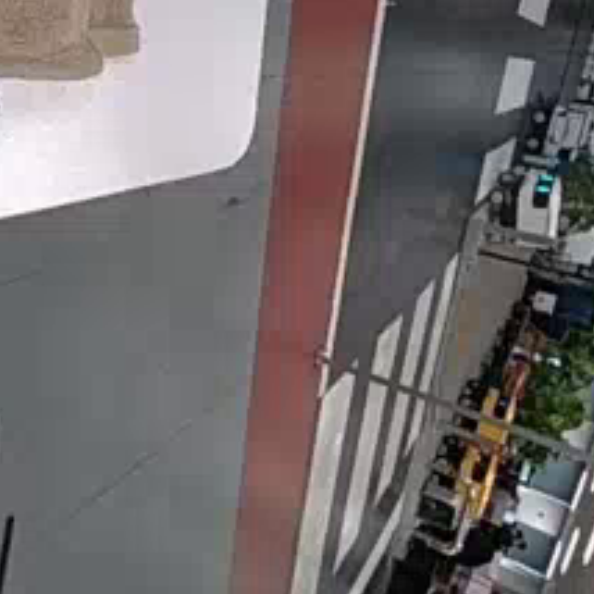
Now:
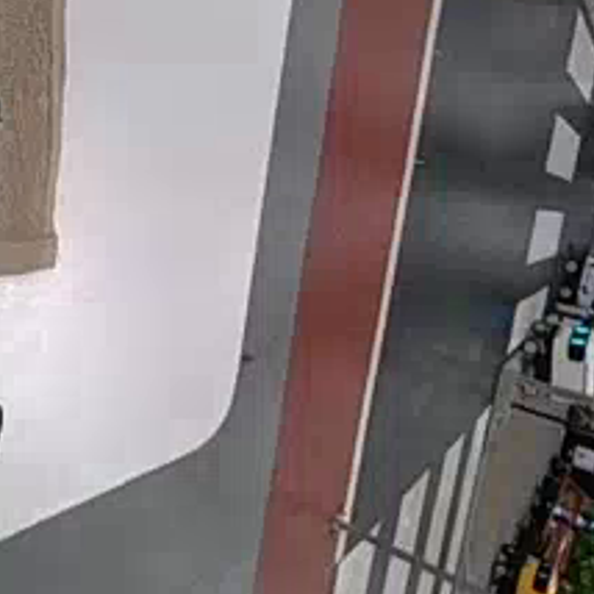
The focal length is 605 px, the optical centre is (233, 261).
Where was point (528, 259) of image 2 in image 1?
[497, 109]
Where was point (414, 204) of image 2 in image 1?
[386, 52]
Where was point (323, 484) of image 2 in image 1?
[306, 325]
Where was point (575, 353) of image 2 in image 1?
[540, 201]
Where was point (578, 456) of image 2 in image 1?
[538, 300]
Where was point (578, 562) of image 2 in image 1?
[534, 391]
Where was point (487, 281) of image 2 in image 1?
[454, 133]
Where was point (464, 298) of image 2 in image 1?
[435, 148]
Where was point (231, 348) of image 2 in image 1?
[250, 95]
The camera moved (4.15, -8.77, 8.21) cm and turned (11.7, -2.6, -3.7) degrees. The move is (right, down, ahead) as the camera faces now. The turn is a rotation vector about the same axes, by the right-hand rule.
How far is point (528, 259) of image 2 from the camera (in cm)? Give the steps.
Match in image 1: (497, 109)
Lens distortion: small
Without the rotation = (497, 109) rotated by (-11.7, 2.6, 3.7) degrees = (528, 252)
Parallax in y = 252 − 259 = -7 px, too small to triangulate
Depth by eye ≈ 622.6 cm
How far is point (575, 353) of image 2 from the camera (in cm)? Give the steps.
Match in image 1: (540, 201)
Lens distortion: small
Without the rotation = (540, 201) rotated by (-11.7, 2.6, 3.7) degrees = (576, 346)
Parallax in y = 346 − 353 = -7 px, too small to triangulate
Depth by eye ≈ 650.5 cm
